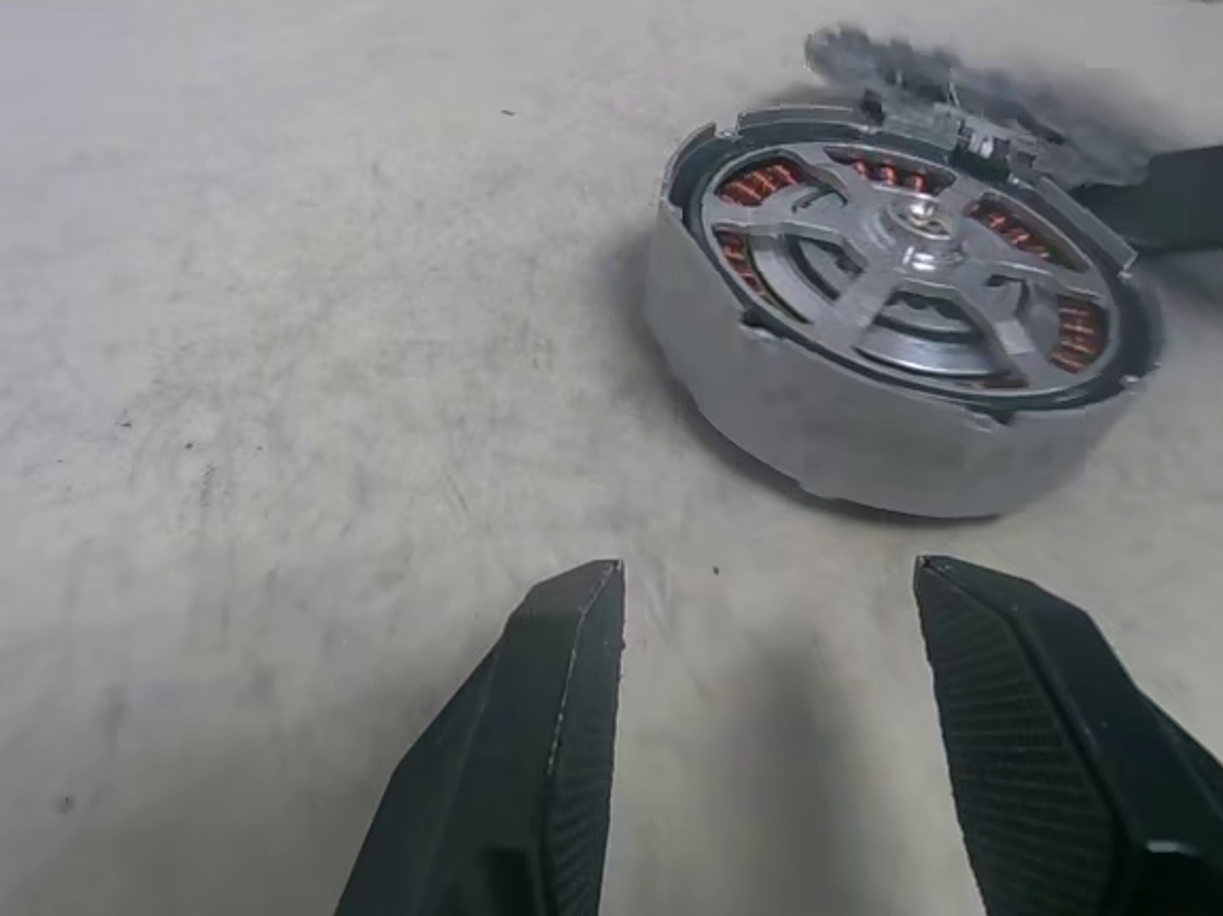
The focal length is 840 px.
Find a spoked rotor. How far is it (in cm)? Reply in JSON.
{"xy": [912, 236], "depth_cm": 14.6}
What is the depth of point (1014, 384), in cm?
13.0
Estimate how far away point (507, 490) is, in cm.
13.0
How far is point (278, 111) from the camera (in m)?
0.18
